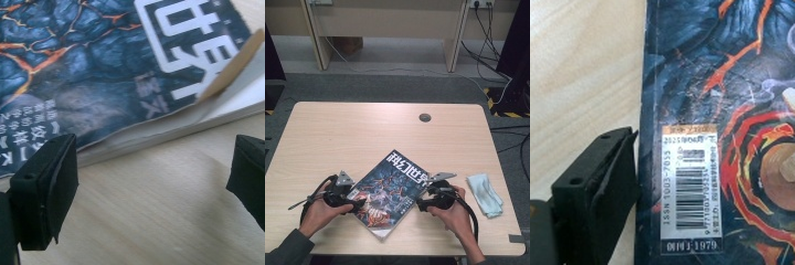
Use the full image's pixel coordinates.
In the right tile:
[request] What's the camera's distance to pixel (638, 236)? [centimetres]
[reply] 9.2cm, roughly.
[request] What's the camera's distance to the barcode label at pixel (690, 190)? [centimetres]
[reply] 9.4cm, roughly.
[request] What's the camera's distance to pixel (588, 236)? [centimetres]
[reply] 6.8cm, roughly.
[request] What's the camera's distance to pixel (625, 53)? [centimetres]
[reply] 13.7cm, roughly.
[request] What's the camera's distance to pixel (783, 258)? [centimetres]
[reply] 8.3cm, roughly.
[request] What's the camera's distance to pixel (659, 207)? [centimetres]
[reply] 9.4cm, roughly.
